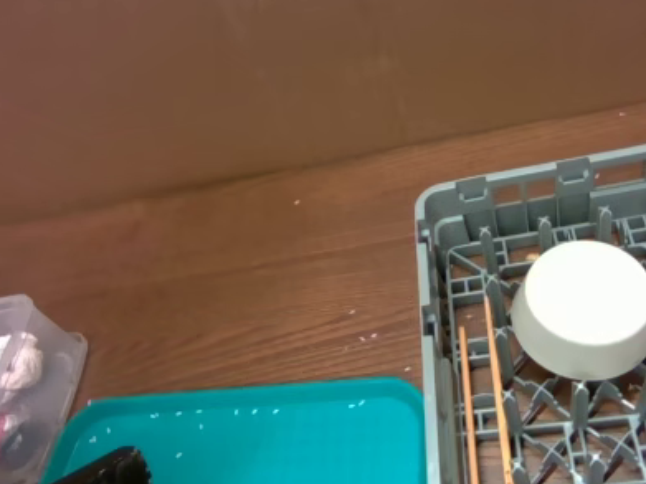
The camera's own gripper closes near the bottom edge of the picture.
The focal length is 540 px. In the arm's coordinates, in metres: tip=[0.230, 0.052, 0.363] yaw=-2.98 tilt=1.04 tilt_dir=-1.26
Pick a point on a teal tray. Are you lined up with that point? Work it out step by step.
Teal tray: pixel (288, 465)
Spot straight below the gripper: below the image
Gap right in the image ≈ -0.207 m
Gap up in the image ≈ 0.112 m
Image right, in the arm's axes = (cos(yaw), sin(yaw)) = (cos(-2.98), sin(-2.98)) = (-0.987, -0.161)
Image up, in the arm's axes = (-sin(yaw), cos(yaw)) = (0.161, -0.987)
Move = gap right × image right + gap up × image up = -0.207 × (-0.987, -0.161) + 0.112 × (0.161, -0.987) = (0.222, -0.077) m
New position = tip + move = (0.230, 0.052) + (0.222, -0.077) = (0.452, -0.025) m
Length of the move = √(0.222² + (-0.077)²) = 0.235 m
Lined up (within 0.02 m)? 0.235 ≥ 0.02, so no
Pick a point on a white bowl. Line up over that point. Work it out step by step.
White bowl: pixel (582, 309)
Spot straight below the gripper: below the image
Gap right in the image ≈ 0.069 m
Gap up in the image ≈ 0.188 m
Image right, in the arm's axes = (cos(yaw), sin(yaw)) = (cos(-2.98), sin(-2.98)) = (-0.987, -0.161)
Image up, in the arm's axes = (-sin(yaw), cos(yaw)) = (0.161, -0.987)
Move = gap right × image right + gap up × image up = 0.069 × (-0.987, -0.161) + 0.188 × (0.161, -0.987) = (-0.038, -0.197) m
New position = tip + move = (0.230, 0.052) + (-0.038, -0.197) = (0.192, -0.145) m
Length of the move = √((-0.038)² + (-0.197)²) = 0.201 m
Lined up before moving (within 0.02 m)? 0.201 ≥ 0.02, so no
